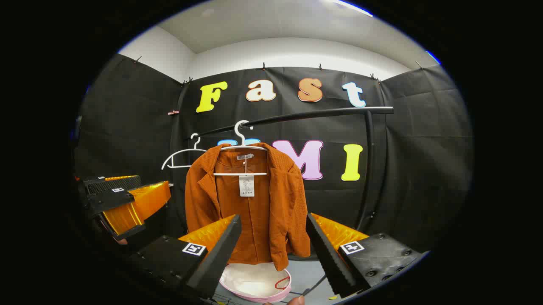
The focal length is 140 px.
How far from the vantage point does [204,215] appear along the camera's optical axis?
391mm

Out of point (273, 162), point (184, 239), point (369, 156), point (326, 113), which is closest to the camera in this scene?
point (184, 239)

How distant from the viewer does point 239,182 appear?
462mm

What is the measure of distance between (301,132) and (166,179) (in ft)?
3.901

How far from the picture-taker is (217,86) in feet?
3.257

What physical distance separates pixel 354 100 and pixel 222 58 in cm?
146.0

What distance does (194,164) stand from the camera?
39.7 centimetres

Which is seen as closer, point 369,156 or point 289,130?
point 369,156

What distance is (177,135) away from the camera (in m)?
0.974

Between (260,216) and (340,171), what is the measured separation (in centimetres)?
75.5

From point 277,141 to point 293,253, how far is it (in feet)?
2.702

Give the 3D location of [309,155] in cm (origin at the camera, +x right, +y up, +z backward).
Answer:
(26.9, 0.1, -96.3)

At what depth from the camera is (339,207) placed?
951 mm

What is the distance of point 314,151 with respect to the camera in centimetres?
96.2

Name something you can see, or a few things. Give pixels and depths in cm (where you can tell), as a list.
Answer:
- rust-orange corduroy jacket (250, 207): 47.3 cm
- empty white hanger (182, 156)
- black rail (313, 114): 31.5 cm

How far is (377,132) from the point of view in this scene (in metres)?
0.940

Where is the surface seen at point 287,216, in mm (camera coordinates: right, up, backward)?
(56, -252, -449)

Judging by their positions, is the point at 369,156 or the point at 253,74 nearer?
the point at 369,156
